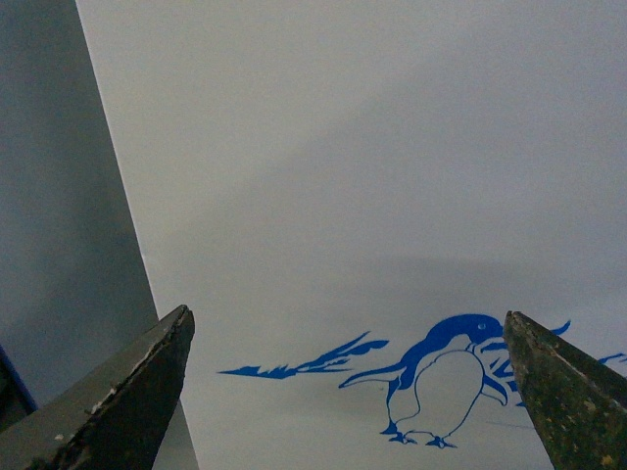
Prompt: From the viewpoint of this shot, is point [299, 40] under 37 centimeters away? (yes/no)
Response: Yes

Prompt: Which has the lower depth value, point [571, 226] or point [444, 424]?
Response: point [571, 226]

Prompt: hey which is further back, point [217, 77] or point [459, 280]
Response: point [459, 280]

